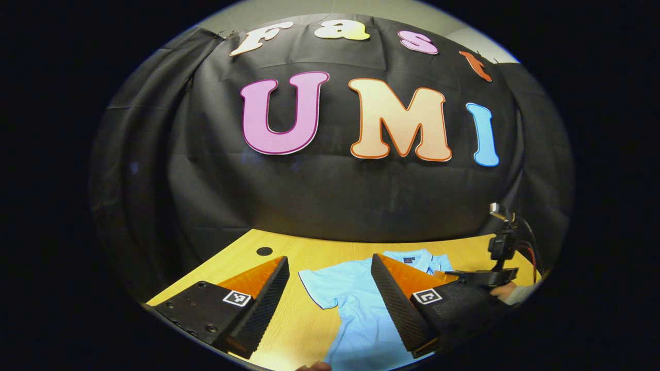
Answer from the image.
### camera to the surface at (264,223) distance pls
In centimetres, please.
about 56.0 centimetres

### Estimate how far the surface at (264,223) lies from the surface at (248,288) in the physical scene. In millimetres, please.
about 520 millimetres

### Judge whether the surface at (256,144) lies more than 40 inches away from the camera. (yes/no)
no

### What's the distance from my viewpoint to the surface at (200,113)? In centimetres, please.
about 46.1 centimetres

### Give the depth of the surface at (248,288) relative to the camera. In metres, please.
about 0.080 metres

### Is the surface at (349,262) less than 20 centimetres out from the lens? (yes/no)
no

